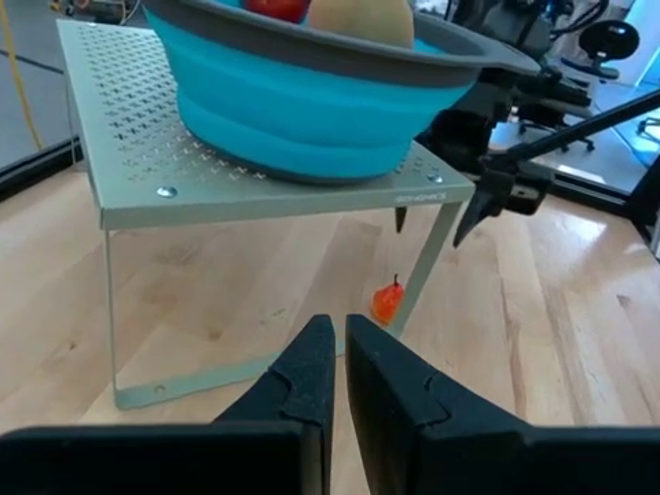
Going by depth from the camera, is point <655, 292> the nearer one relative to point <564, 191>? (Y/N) Y
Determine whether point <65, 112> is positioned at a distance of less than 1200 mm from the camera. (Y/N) N
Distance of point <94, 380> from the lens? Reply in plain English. The camera is separated from point <94, 380> by 278 mm.
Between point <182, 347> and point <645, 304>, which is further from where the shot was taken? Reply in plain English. Checking point <645, 304> against point <182, 347>, the farther from the camera turns out to be point <645, 304>.
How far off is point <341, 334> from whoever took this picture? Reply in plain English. In this image, the depth of point <341, 334> is roughly 369 mm.
